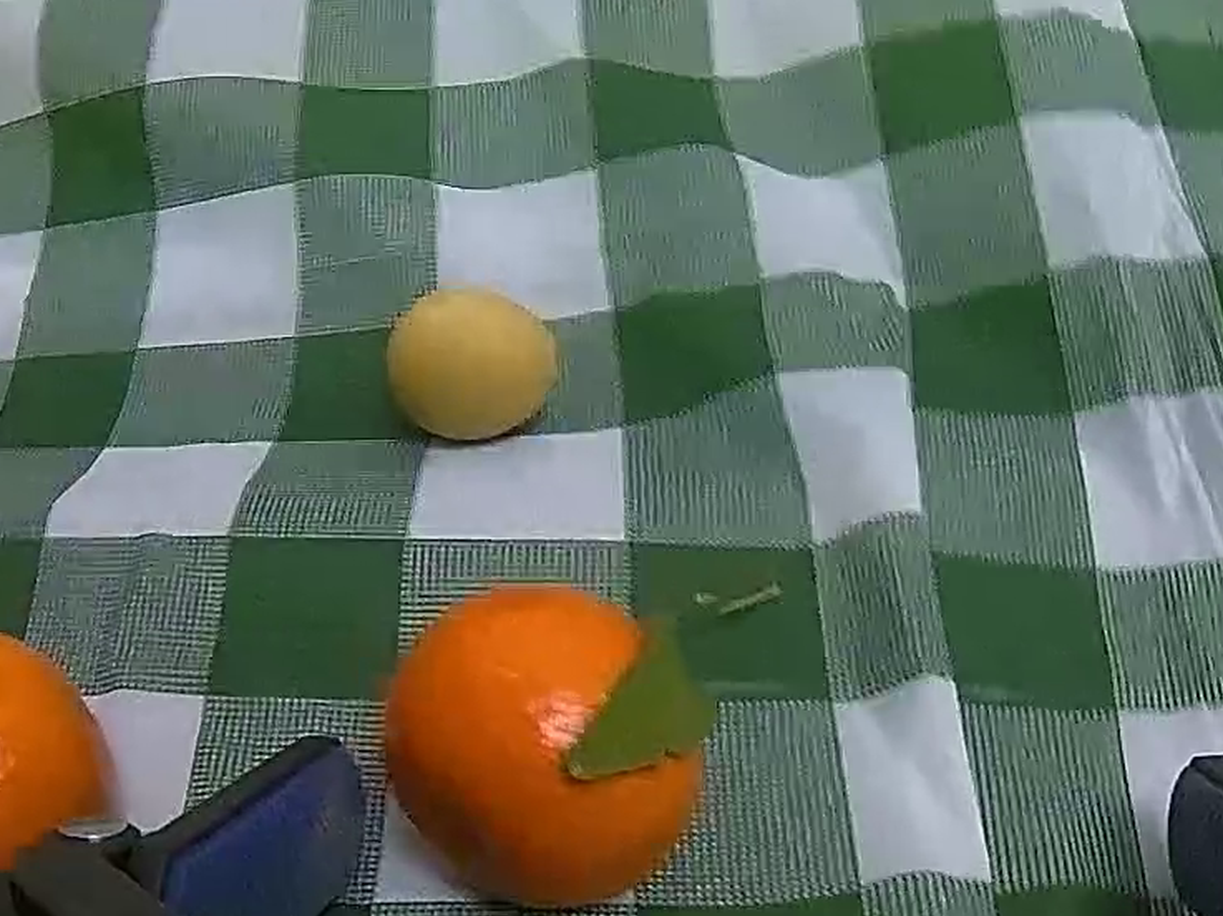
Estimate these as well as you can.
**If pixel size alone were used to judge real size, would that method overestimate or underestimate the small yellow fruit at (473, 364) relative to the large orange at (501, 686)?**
underestimate

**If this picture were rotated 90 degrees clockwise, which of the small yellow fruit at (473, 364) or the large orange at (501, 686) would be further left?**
the large orange

